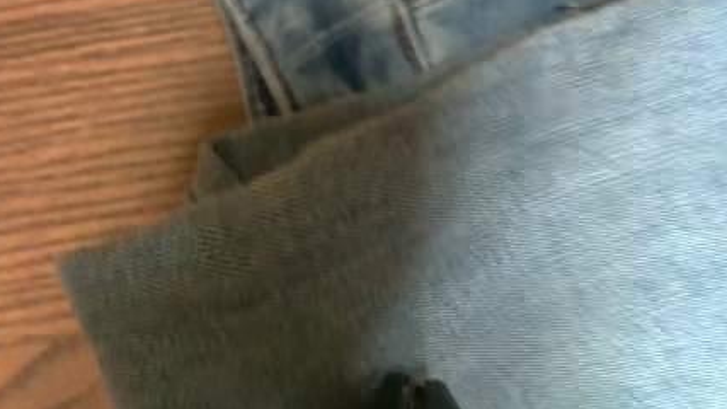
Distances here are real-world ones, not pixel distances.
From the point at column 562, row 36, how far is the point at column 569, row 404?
~7.9 centimetres
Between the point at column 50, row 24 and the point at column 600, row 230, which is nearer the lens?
the point at column 600, row 230
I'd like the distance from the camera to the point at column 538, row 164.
~11.5 centimetres
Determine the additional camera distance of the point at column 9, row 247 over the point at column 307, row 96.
~3.6 centimetres
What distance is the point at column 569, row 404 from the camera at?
~11.4 centimetres
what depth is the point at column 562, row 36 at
~11.6 centimetres
